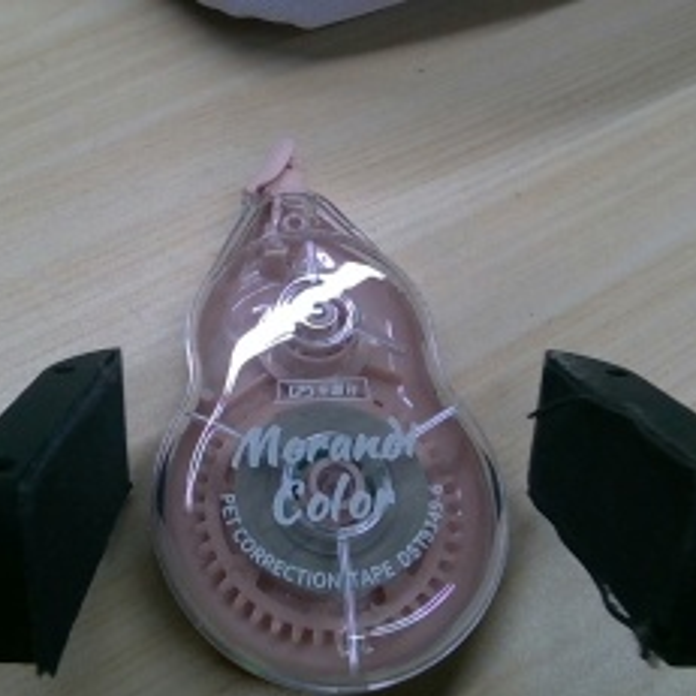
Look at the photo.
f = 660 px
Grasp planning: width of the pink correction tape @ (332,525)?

Approximately 4.4 centimeters.

